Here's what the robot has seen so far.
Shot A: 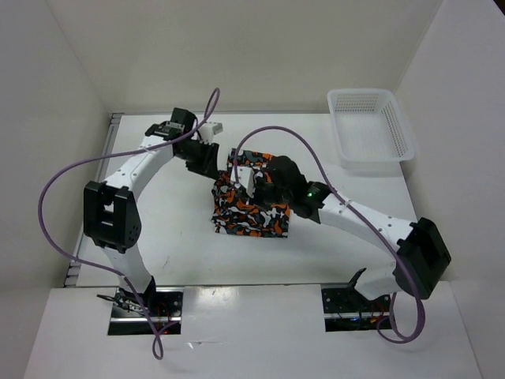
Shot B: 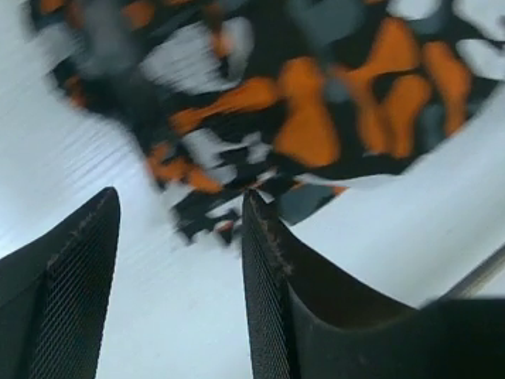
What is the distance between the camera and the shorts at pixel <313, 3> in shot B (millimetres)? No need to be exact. 222 mm.
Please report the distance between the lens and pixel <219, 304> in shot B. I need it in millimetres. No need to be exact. 338 mm.
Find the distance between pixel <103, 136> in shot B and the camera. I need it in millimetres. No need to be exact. 257 mm.
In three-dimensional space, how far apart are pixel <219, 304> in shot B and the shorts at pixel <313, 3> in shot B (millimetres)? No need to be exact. 192 mm.
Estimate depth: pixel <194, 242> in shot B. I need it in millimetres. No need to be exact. 309 mm.
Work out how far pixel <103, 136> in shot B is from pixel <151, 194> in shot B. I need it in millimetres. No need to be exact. 43 mm.
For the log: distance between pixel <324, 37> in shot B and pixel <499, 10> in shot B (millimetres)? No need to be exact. 136 mm.
